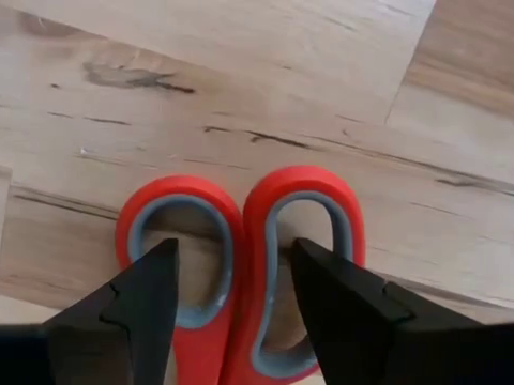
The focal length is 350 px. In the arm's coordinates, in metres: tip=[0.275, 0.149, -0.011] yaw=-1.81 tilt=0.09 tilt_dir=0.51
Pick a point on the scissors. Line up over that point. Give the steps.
Scissors: at (218, 335)
Where the gripper would land: (241, 251)
Gap right in the image ≈ -0.006 m
Gap up in the image ≈ -0.021 m
Image right, in the arm's axes = (cos(yaw), sin(yaw)) = (cos(-1.81), sin(-1.81)) = (-0.237, -0.972)
Image up, in the arm's axes = (-sin(yaw), cos(yaw)) = (0.972, -0.237)
Move = gap right · image right + gap up · image up = -0.006 · (-0.237, -0.972) + (-0.021) · (0.972, -0.237) = (-0.019, 0.011) m
New position = tip + move = (0.275, 0.149) + (-0.019, 0.011) = (0.256, 0.160) m
Distance to move = √((-0.019)² + 0.011²) = 0.022 m
Lined up before moving (within 0.02 m)? 0.022 ≥ 0.02, so no
